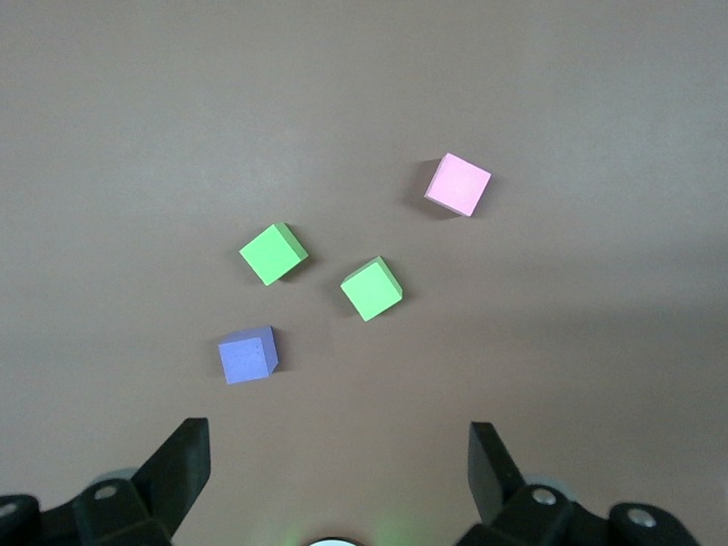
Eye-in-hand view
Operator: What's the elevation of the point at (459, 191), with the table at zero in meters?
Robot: 0.059 metres
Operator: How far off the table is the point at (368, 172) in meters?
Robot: 0.000 metres
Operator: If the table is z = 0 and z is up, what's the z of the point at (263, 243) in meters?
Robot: 0.059 metres
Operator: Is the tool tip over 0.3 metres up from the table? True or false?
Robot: true
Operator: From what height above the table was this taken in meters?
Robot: 0.637 metres
